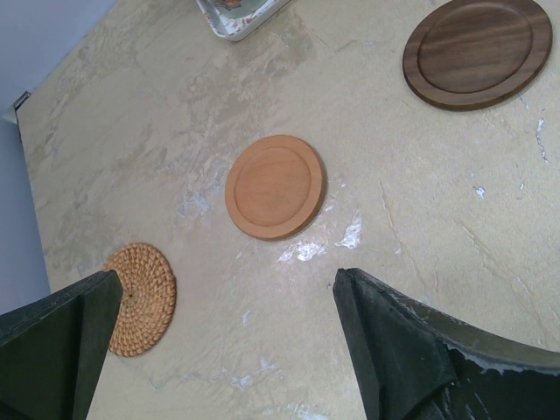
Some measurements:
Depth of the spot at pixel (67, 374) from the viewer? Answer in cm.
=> I'd say 10.1 cm.
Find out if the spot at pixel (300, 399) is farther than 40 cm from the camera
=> no
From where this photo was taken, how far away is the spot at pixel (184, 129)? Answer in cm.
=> It's about 38.1 cm away.
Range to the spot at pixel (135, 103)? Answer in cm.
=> Maybe 42.6 cm.
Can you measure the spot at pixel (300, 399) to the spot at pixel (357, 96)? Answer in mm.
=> It comes to 235 mm.
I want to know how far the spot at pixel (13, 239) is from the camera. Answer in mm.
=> It's roughly 447 mm from the lens.
